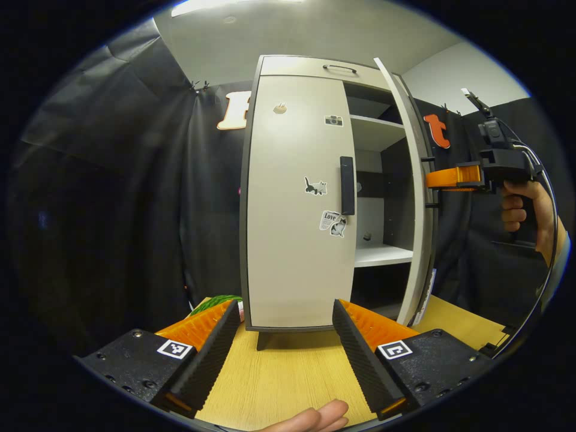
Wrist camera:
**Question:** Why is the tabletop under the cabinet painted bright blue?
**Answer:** The tabletop isn't blue; it has a yellowish, wood-like surface.

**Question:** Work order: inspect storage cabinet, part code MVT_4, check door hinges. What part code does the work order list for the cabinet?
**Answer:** MVT_4

**Question:** I'd like the distance from the camera to the spot at pixel (236,288).
**Answer:** 86.4 centimeters

**Question:** The shoe cabinet seen at (299,204) from the spot at pixel (346,256), distance?
**Answer:** 17.3 centimeters

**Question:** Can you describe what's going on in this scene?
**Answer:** A pale cabinet with a few stickers stands on a yellowish wooden surface, with one door open to show shelves inside. Dark sheeting hangs around it, and a hand at the right holds a gripper device with orange fingers by the open door. Another gripper's orange and black jaws are in the foreground.

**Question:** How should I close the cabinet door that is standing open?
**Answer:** Push it gently, keeping fingers clear.

**Question:** At what distance from the camera does the shoe cabinet seen at (299,204) appear?
**Answer:** 41.2 centimeters

